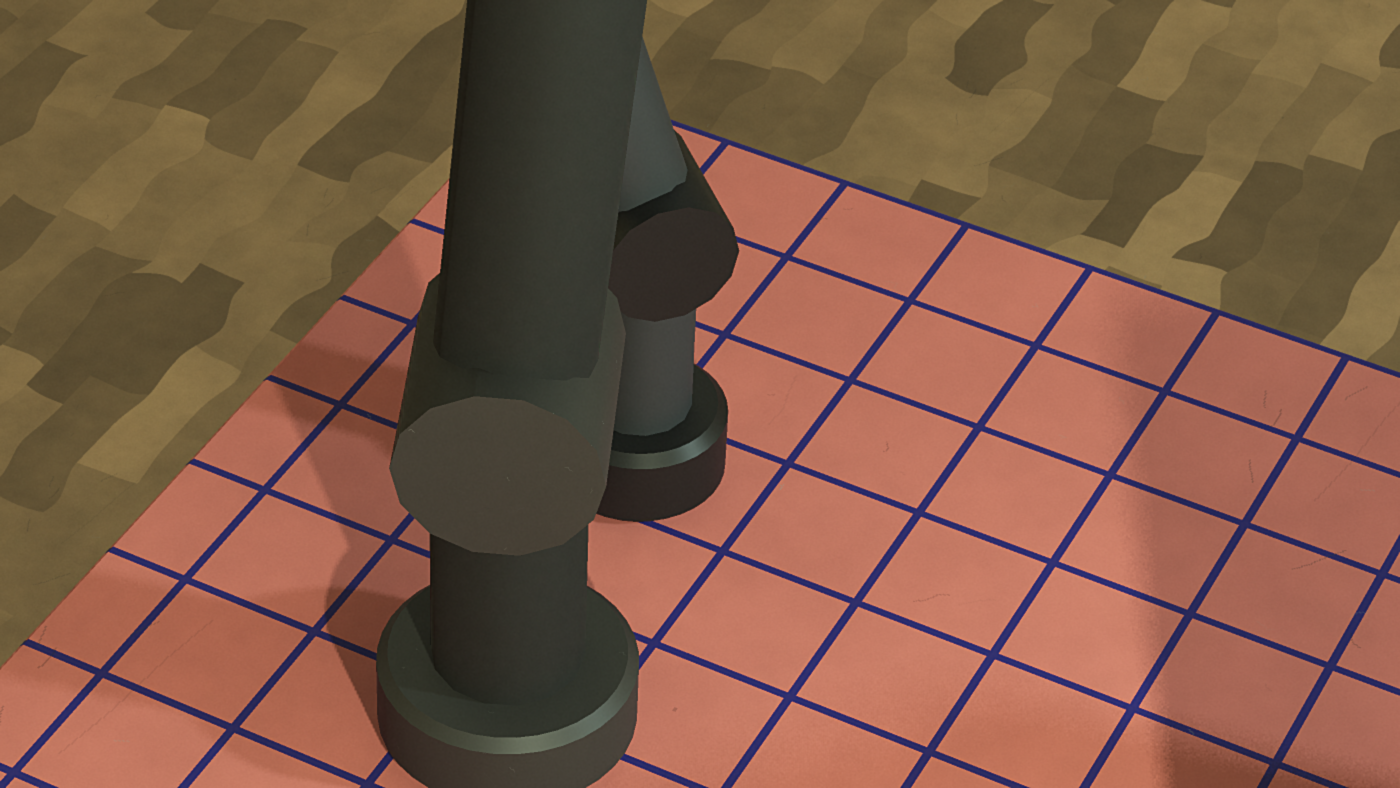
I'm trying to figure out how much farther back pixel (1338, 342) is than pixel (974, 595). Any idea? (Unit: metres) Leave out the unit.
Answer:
1.2
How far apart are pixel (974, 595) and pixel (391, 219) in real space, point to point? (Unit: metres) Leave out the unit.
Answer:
1.3
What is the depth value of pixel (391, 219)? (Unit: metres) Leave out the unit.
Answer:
2.8
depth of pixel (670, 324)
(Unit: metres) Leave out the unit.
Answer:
1.5
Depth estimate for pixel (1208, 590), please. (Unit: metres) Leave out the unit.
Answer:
1.5
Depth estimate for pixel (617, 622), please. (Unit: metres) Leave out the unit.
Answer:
1.4
